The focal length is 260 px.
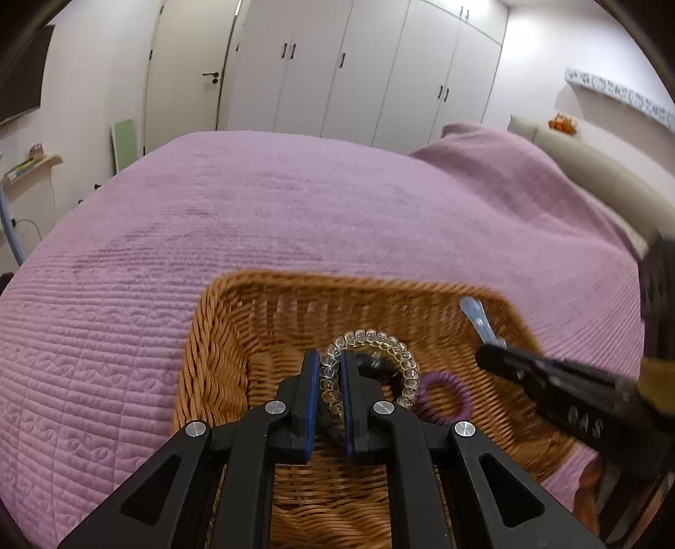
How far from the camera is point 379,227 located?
1.459 ft

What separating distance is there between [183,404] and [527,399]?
0.886ft

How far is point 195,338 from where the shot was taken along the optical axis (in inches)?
5.29

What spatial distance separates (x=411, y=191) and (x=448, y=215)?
0.140m

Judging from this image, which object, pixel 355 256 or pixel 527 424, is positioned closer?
pixel 527 424

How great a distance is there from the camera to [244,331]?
18.9 centimetres

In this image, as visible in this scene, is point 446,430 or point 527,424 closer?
point 446,430

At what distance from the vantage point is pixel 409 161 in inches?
46.63

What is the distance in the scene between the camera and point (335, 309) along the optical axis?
8.12 inches

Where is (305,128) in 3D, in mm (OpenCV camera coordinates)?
(-197, -1193, 1663)

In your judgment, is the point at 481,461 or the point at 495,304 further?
the point at 495,304

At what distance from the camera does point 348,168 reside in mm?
731

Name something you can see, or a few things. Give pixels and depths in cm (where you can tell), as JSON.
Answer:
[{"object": "pale blue hair clip", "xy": [477, 317], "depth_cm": 16.9}, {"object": "clear coil bracelet", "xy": [380, 342]}, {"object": "wicker basket", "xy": [211, 338], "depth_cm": 14.1}, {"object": "purple coil tie", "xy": [447, 397]}]

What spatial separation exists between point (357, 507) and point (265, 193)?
48.5cm

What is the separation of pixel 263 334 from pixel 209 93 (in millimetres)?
2555

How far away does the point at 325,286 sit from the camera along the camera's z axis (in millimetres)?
196

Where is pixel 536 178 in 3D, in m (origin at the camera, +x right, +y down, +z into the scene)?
(0.871, -0.470, 0.780)

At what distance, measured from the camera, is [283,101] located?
1.490m
